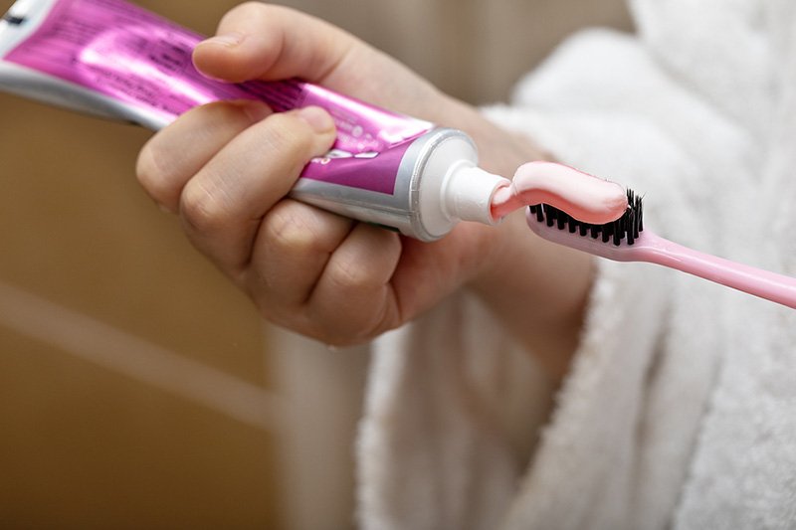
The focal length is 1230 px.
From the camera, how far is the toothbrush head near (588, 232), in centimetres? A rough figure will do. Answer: 25 centimetres.
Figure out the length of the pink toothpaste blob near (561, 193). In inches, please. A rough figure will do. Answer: 1 inch.
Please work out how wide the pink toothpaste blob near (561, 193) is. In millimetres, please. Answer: 9 millimetres.
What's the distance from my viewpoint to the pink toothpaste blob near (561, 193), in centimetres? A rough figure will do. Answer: 24 centimetres.
